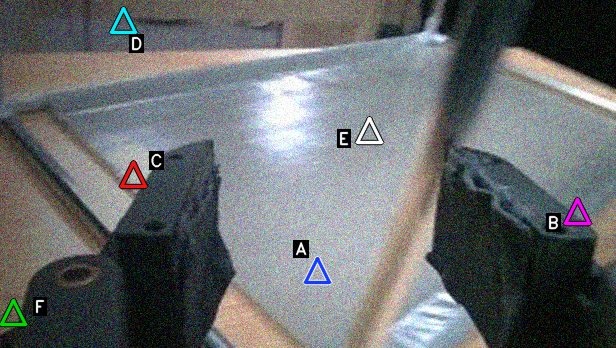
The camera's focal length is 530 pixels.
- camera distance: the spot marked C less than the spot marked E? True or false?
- true
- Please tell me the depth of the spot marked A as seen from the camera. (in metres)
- 0.245 metres
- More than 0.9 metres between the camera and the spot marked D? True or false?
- true
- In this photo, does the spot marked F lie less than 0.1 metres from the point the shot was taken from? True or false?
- false
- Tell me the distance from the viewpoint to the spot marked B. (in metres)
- 0.339 metres
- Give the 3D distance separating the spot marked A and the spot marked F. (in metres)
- 0.126 metres
